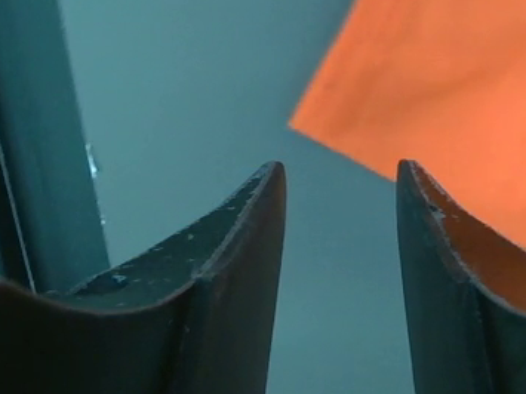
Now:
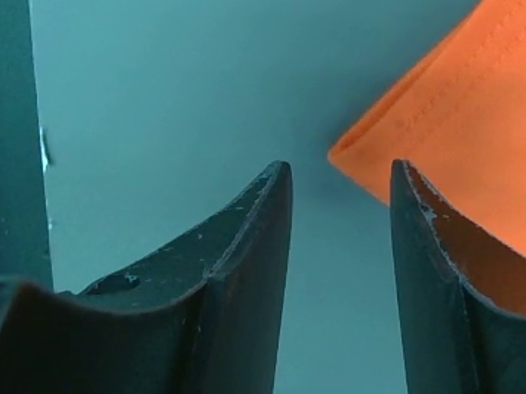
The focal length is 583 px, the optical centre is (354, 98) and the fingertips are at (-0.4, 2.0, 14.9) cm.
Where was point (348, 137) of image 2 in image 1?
[299, 105]
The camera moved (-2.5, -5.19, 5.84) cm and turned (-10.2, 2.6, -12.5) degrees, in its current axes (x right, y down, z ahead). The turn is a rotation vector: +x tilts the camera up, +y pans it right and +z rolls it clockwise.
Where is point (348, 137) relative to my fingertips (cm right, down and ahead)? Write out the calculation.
Match in image 1: (299, 105)
Lens distortion: small
With the camera's turn undone = (299, 105) rotated by (10.2, -2.6, 12.5) degrees = (282, -14)
Parallax in y = -14 - 137 = -151 px
Pixels from centre = -14 - 98 = -112 px
Depth = (focal length * move down - pixels from centre * move ahead) / parallax = (583 * (-5.19) - (-112) * 5.84) / (-151) = (-3025.77 - (-654.08)) / (-151) = -2371.69 / (-151) = 15.7 cm
Right of the camera = (x - centre x) * depth / focal length = (348 - 354) * 15.7 / 583 = -0.2 cm
Down from the camera = (y - centre y) * depth / focal length = (137 - 98) * 15.7 / 583 = 1.1 cm
Offset = (right, down, depth) - fingertips = (-0.2, 1.1, 15.7) - (-0.4, 2.0, 14.9) = (0.2, -0.9, 0.8) cm
Is that point where the fingertips would close? maybe
